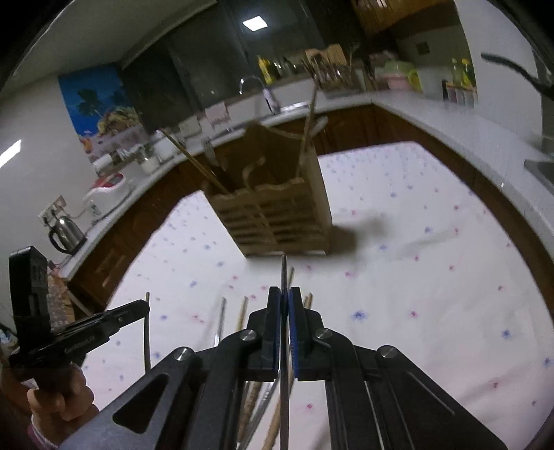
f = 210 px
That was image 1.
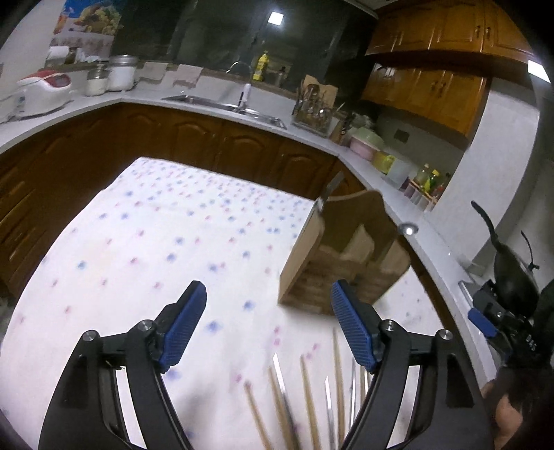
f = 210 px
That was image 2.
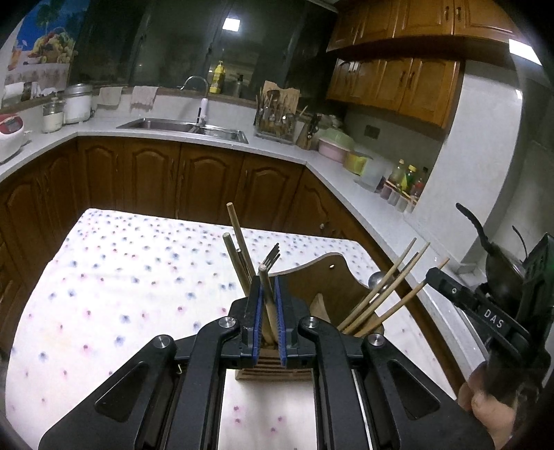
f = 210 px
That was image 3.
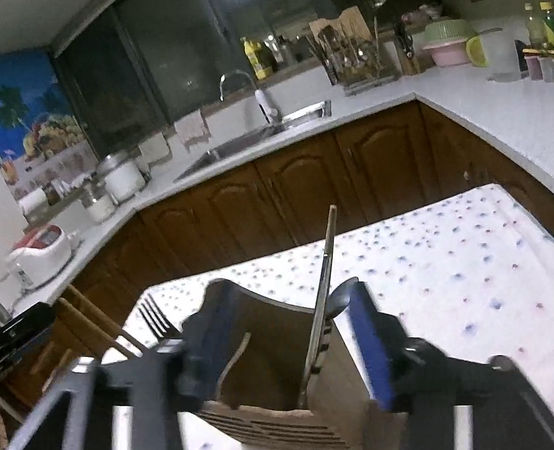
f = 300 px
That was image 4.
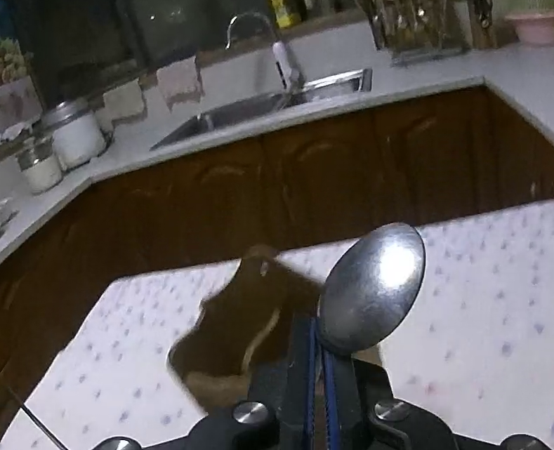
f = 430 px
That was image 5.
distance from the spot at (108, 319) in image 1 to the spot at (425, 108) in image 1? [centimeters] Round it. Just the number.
99
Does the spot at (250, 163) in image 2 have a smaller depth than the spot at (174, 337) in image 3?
No.
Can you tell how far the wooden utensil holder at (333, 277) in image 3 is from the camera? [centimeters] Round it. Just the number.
22
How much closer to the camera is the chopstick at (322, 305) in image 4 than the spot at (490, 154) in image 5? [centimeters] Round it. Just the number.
104
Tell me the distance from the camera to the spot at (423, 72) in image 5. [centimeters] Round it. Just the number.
132
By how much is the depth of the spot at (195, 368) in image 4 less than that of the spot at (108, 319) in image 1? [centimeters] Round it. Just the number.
7
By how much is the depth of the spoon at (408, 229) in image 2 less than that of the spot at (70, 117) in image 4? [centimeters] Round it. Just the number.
160
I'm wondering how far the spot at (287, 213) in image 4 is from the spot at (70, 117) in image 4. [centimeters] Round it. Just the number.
192
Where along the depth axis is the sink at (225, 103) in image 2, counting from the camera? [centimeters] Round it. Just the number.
146
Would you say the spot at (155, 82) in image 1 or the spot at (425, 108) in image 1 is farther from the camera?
spot at (155, 82) in image 1
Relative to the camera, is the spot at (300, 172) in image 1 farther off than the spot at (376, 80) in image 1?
No.
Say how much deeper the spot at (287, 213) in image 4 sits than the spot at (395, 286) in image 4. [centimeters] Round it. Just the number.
97
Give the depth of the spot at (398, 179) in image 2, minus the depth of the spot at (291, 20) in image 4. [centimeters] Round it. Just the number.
-46
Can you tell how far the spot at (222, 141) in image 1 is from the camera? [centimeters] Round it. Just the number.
126
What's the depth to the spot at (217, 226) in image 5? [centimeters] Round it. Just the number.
154
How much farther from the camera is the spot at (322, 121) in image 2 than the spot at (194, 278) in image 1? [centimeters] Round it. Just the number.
107
